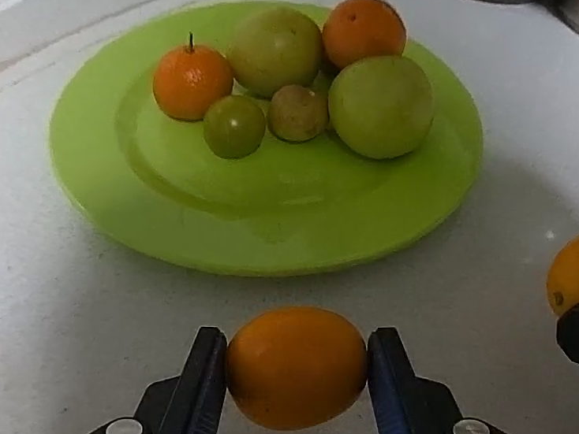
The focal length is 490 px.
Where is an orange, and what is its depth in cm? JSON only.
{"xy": [295, 363], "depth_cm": 10.6}
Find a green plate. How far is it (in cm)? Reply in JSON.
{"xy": [286, 210], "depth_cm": 20.3}
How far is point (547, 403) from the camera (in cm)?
15.7
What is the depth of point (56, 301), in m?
0.175
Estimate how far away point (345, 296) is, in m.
0.185
